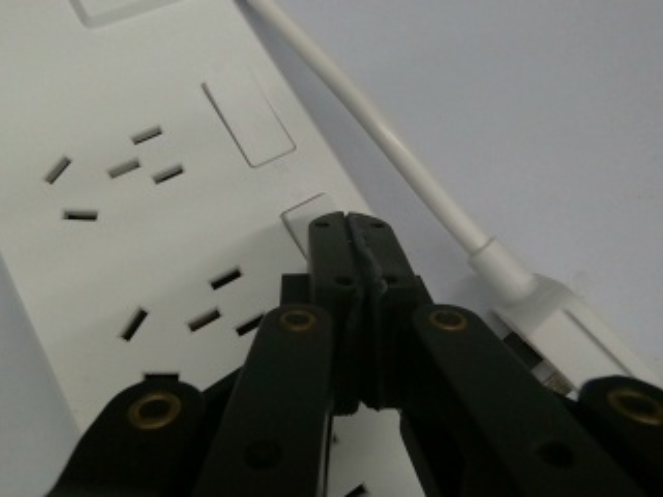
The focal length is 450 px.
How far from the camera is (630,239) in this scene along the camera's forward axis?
0.16m

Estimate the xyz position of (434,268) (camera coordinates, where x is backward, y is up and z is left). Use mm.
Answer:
(-145, -6, -33)

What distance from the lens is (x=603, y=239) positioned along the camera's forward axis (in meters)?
0.16

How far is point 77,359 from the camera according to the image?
0.318 ft

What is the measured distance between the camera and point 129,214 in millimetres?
109

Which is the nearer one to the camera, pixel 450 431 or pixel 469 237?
pixel 450 431

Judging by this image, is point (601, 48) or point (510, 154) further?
point (601, 48)

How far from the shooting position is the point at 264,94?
126 mm

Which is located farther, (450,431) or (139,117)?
(139,117)

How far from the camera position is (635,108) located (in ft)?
0.60

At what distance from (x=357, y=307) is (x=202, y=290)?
4.4 centimetres

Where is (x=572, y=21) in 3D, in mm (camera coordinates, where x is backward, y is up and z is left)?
(-192, 96, -102)

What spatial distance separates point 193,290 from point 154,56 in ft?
0.22

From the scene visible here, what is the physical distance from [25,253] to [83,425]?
0.04m

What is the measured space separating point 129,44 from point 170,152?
0.119ft

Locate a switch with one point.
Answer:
(309, 216)

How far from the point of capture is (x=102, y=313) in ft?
0.33

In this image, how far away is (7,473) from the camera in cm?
10.8
